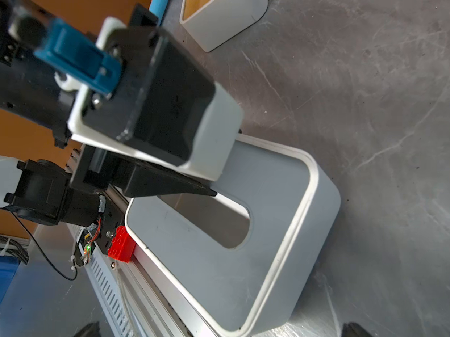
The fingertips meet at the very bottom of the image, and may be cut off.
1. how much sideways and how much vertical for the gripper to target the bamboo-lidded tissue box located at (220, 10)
0.005 m left and 0.157 m up
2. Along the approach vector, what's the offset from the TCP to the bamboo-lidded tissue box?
0.366 m
